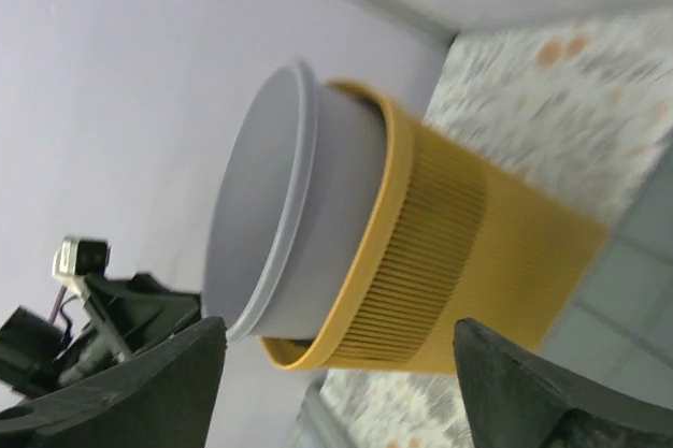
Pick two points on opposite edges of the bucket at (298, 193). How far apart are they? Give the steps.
Actual size ≈ 19.1 cm
Edges: (246, 335), (334, 90)
Apparent size = √((334 − 246)² + (335 − 90)²) = 260 px
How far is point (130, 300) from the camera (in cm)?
46.8
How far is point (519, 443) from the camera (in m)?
0.092
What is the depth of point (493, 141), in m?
0.668
